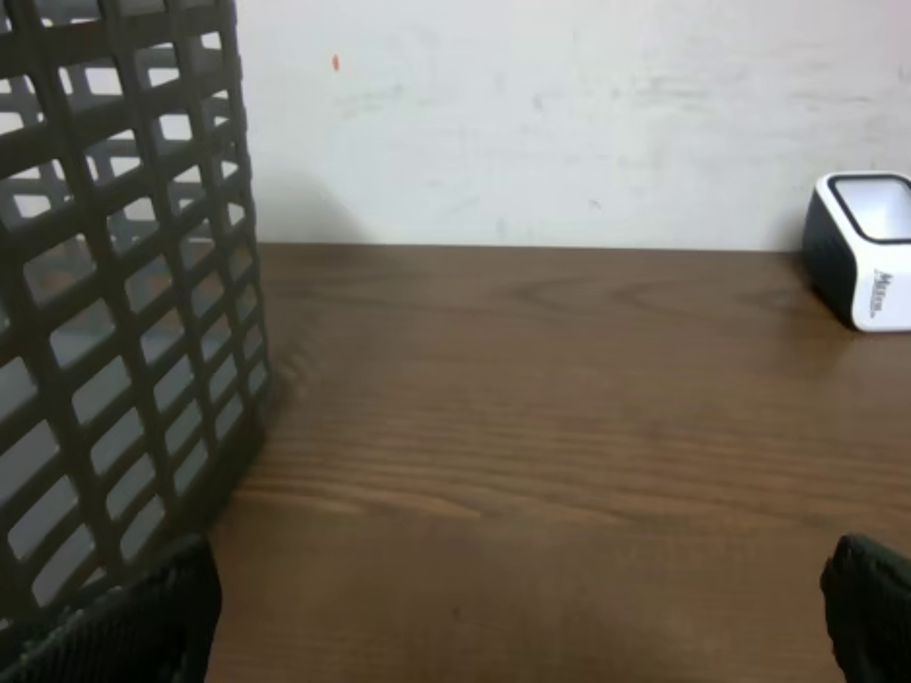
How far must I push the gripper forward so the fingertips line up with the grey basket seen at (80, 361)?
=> 10.8 cm
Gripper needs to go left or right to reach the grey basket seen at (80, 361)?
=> left
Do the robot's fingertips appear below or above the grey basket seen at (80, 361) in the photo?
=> below
